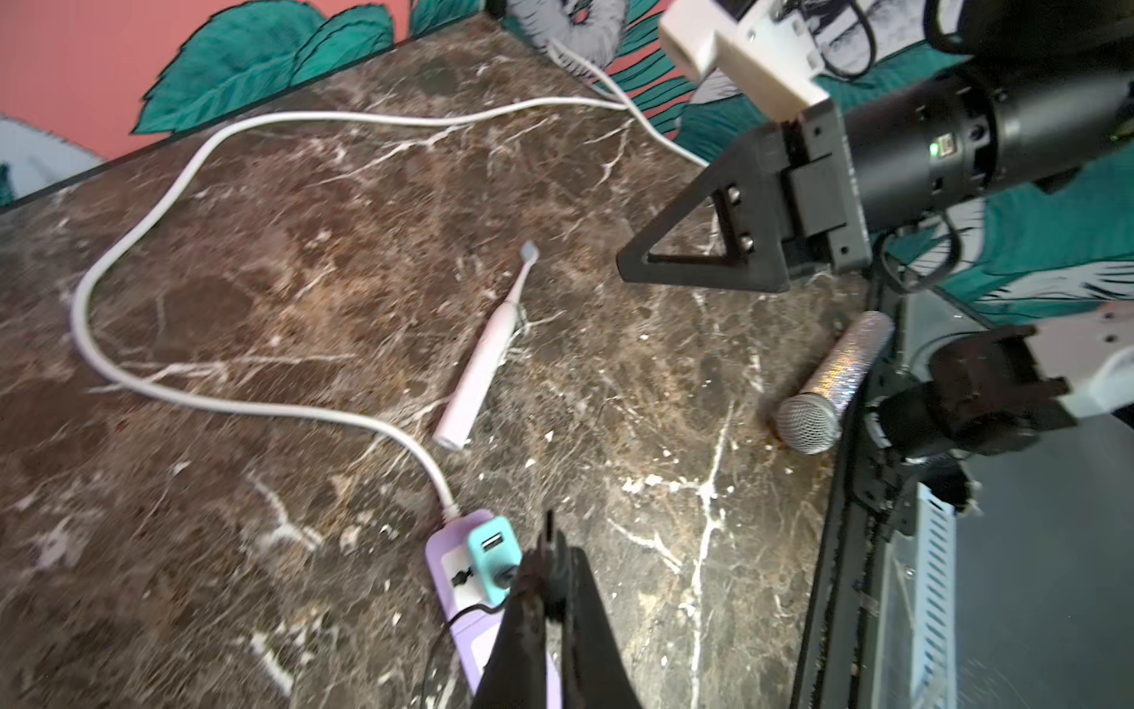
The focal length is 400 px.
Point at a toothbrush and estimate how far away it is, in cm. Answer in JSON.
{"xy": [466, 400], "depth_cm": 32.2}
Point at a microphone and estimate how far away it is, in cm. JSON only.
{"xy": [809, 417], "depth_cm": 37.5}
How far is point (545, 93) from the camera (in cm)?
58.5
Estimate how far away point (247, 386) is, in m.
0.30
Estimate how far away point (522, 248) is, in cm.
41.3
